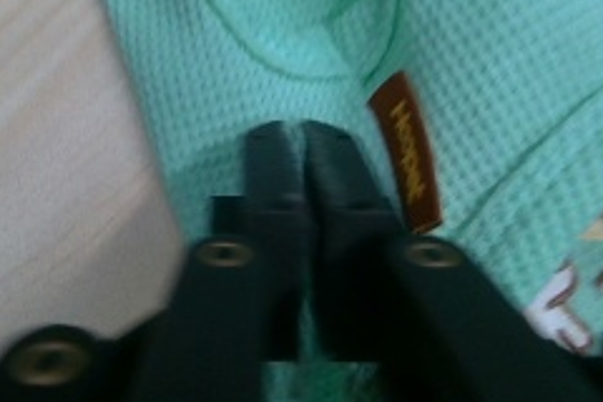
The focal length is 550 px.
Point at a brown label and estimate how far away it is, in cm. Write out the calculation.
Location: (408, 154)
Edge pixels: (386, 82), (432, 226)
Size in pixels = √((432 − 386)² + (226 − 82)²) = 151 px
Physical size ≈ 2.8 cm
Distance = focal length × physical size / size in pixels = 550 × 2.8 / 151 = 10.2 cm
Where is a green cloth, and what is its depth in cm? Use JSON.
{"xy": [491, 21], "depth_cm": 9.7}
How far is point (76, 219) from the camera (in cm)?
11.2
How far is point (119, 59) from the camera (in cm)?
11.7
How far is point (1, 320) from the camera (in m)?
0.105
